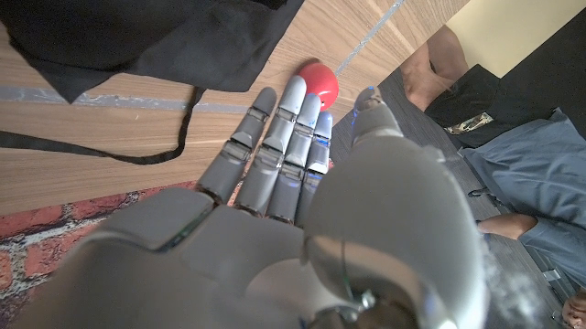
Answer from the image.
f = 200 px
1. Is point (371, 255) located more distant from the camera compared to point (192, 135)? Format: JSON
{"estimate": false}
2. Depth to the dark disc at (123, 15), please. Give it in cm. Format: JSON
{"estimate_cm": null}
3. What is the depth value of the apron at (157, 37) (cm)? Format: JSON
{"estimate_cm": 20.7}
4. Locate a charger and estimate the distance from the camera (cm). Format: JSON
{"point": null, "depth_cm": null}
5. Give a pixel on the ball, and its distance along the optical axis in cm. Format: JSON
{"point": [320, 80], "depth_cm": 34.3}
